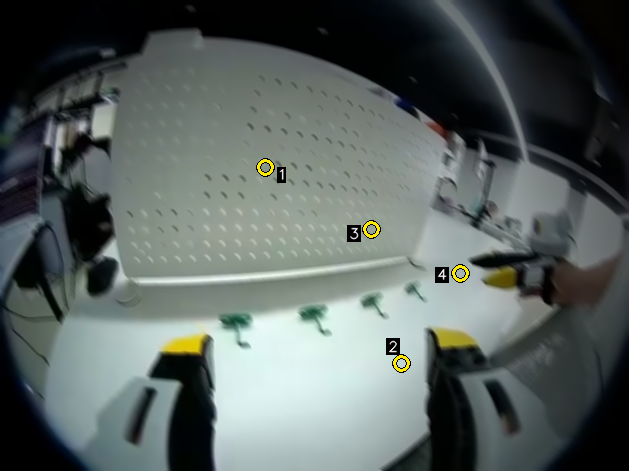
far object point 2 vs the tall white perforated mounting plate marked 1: The tall white perforated mounting plate marked 1
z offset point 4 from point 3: 11.2 cm
